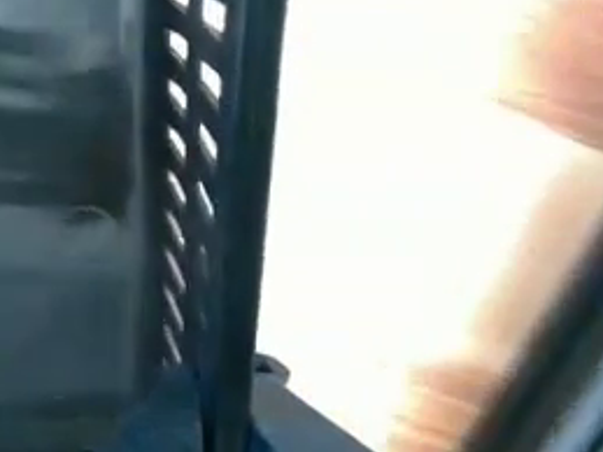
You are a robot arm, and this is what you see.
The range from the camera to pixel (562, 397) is 190 mm.
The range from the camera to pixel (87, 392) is 172 mm.
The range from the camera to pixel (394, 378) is 186 mm.
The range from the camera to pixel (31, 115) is 147 mm.
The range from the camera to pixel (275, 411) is 88 mm.
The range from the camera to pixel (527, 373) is 194 mm.
